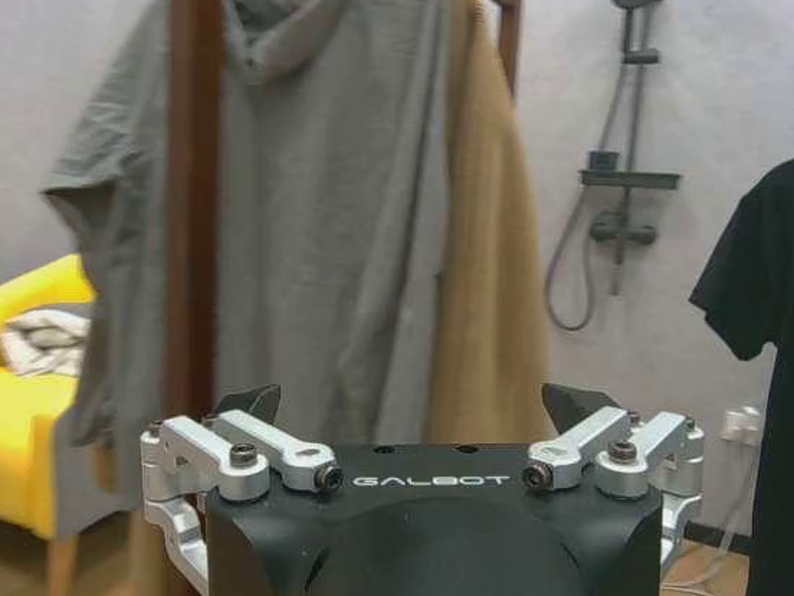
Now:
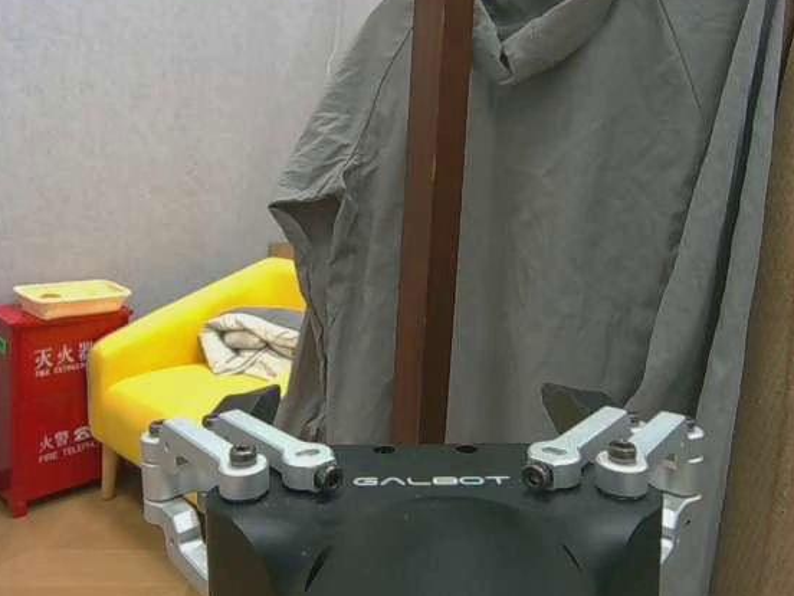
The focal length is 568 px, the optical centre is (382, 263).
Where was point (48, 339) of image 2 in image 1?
out of view
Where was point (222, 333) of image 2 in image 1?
[26, 332]
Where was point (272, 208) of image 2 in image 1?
[48, 194]
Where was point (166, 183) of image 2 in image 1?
out of view
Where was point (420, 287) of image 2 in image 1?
[183, 263]
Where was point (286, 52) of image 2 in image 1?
[94, 32]
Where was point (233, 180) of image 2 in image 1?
[36, 168]
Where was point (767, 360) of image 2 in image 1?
[451, 308]
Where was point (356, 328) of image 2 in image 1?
[138, 307]
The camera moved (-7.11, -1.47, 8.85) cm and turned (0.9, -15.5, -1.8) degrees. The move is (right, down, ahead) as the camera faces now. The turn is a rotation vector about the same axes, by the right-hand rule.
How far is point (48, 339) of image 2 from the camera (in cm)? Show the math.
Same point in image 1: out of view, so can't triangulate
Estimated depth: about 164.2 cm
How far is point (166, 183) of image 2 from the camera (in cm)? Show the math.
Same point in image 1: out of view, so can't triangulate
Estimated depth: about 208.1 cm
